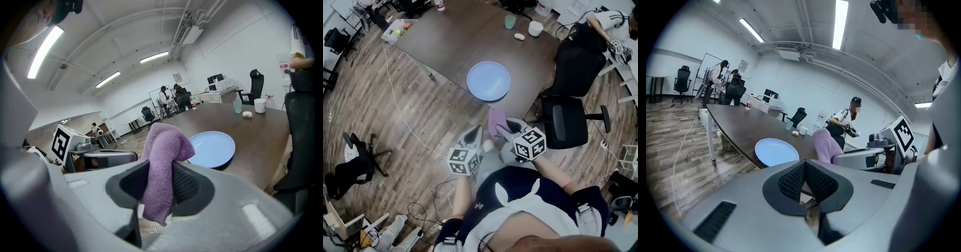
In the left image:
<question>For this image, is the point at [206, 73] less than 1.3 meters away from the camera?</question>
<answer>Nope</answer>
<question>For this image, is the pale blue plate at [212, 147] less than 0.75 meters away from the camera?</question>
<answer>Yep</answer>
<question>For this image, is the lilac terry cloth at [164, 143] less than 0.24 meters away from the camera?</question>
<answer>Yep</answer>
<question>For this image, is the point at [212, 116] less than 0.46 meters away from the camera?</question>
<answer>Nope</answer>
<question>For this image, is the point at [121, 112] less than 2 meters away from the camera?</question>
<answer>Nope</answer>
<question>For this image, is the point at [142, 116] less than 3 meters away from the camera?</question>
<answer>Nope</answer>
